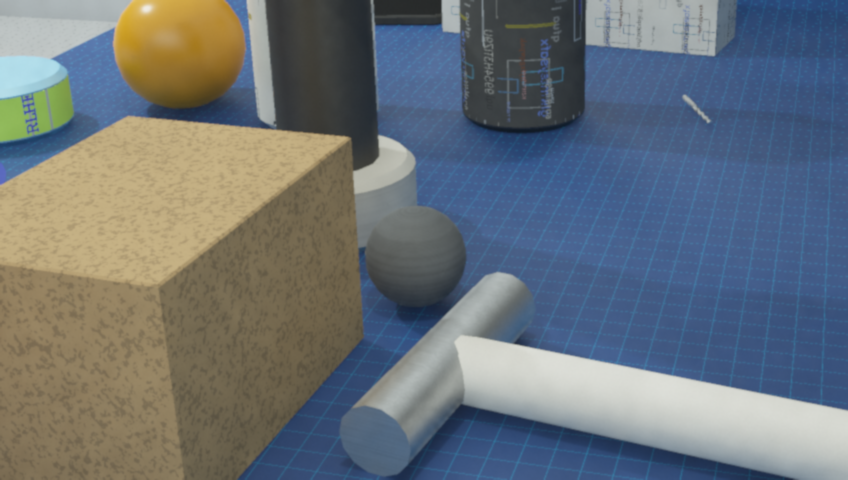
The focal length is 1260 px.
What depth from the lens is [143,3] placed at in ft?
2.531

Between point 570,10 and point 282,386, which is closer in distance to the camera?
point 282,386

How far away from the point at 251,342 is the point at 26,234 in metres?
0.080

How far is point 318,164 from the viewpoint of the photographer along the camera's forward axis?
0.454 metres

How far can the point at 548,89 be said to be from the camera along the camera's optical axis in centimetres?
72.4

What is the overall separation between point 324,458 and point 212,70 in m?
0.395

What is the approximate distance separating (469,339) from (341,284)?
6.0 centimetres

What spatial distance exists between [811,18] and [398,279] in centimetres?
56.4

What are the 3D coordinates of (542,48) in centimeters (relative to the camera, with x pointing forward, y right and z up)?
(71.3, 6.7, 10.8)

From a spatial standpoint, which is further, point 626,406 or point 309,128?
point 309,128

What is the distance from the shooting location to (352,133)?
58.3 cm

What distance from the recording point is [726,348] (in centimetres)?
49.4

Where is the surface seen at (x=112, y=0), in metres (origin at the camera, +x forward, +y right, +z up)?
(3.903, -0.965, 0.742)

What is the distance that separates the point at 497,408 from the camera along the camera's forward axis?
44.7 cm

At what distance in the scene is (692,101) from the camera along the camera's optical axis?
2.525 feet

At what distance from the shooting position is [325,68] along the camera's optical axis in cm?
56.7

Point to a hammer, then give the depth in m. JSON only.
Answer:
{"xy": [578, 398], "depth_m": 0.428}

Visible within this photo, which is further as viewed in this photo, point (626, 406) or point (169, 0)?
point (169, 0)
